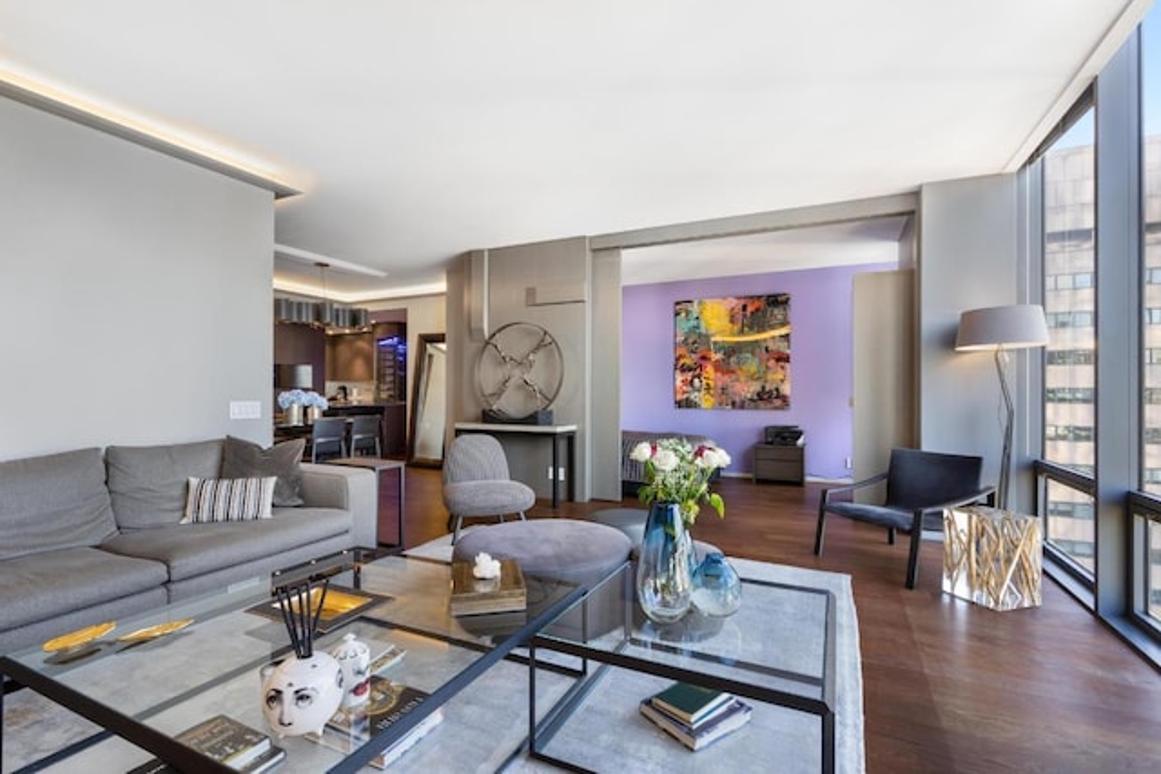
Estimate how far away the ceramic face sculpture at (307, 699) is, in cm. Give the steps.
Edges: (292, 653), (292, 736)
Real size ≈ 18.7 cm
Apparent size = 736 - 653 = 83 px
Focal length ≈ 520 px
Depth = focal length × real size / apparent size = 520 × 18.7 / 83 = 117.2 cm
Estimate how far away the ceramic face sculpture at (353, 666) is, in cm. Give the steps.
Edges: (347, 633), (362, 705)
Real size ≈ 19.3 cm
Apparent size = √((362 - 347)² + (705 - 633)²) = 74 px
Depth = focal length × real size / apparent size = 520 × 19.3 / 74 = 135.6 cm
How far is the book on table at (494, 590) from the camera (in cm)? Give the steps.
Edges: (450, 590), (527, 590)
Real size ≈ 26.9 cm
Apparent size = 527 - 450 = 77 px
Depth = focal length × real size / apparent size = 520 × 26.9 / 77 = 181.7 cm
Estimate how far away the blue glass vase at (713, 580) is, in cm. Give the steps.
Edges: (716, 551), (716, 617)
Real size ≈ 24.4 cm
Apparent size = 617 - 551 = 66 px
Depth = focal length × real size / apparent size = 520 × 24.4 / 66 = 192.2 cm
